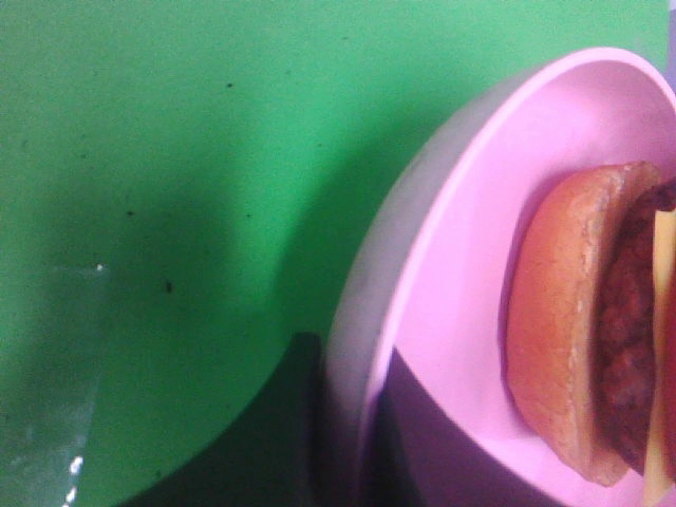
Is point (438, 37) farther from the camera than the pink plate near (445, 318), or is it the other way around?
Answer: Point (438, 37)
What distance is the burger near (592, 329) from the camera at? Roughly is fine.
Answer: 14 cm
Quick sanity check: point (545, 411) more than 30 cm out from the camera? Reply YES or NO.
Answer: NO
Does the gap between the lens and point (144, 418) exceed 7 cm? Reply YES or NO.
Answer: YES
